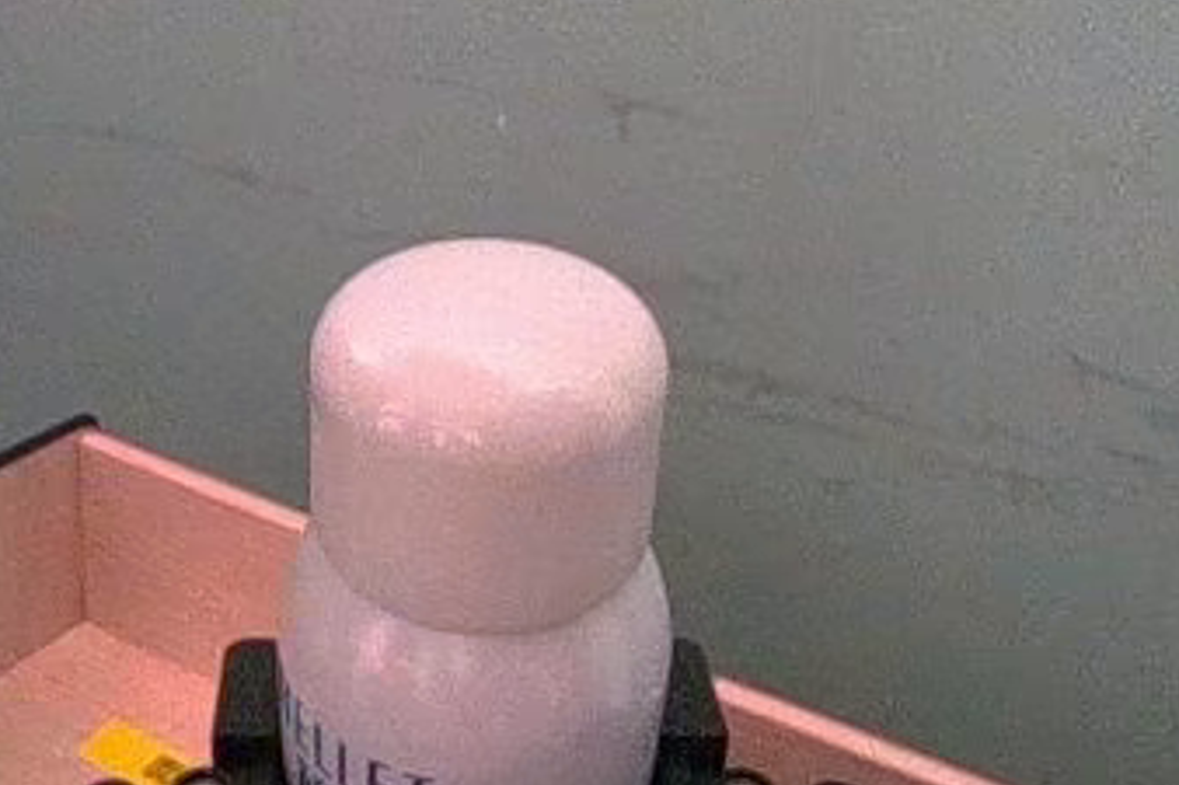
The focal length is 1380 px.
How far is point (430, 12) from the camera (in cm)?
34.6
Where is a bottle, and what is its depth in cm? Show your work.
Position in the image: (472, 654)
Opposite edges: (287, 617), (667, 611)
Span in pixels = sqrt((667 - 287)**2 + (617 - 611)**2) = 380 px
True span ~ 3.8 cm
Distance from the camera = focal length * true span / span in pixels = 1380 * 3.8 / 380 = 13.8 cm
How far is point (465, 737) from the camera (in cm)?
12.8
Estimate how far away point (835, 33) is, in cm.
28.9
